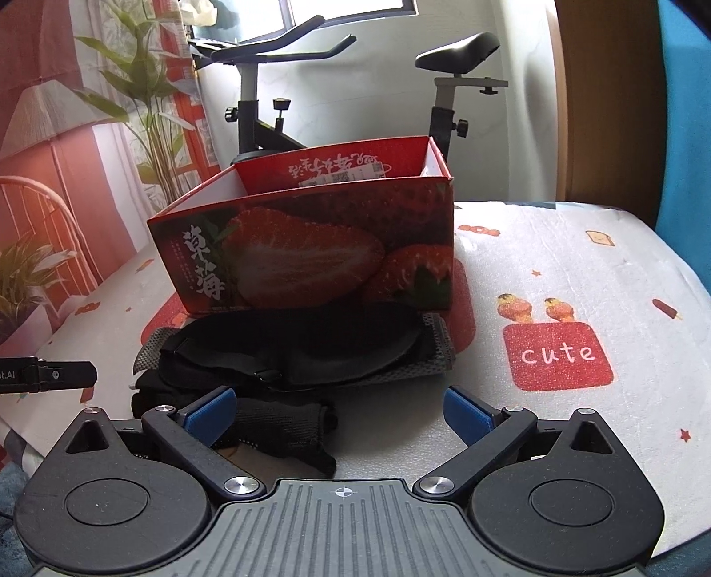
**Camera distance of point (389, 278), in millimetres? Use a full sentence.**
The camera sees point (389, 278) at a depth of 293 mm.

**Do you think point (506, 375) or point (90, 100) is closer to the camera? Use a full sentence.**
Point (506, 375) and point (90, 100) differ in depth, and the closer of them is point (506, 375).

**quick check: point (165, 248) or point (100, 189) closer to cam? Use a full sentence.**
Checking point (165, 248) against point (100, 189), the one with less depth is point (165, 248).

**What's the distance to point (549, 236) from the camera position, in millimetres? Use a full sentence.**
The camera is separated from point (549, 236) by 382 mm.

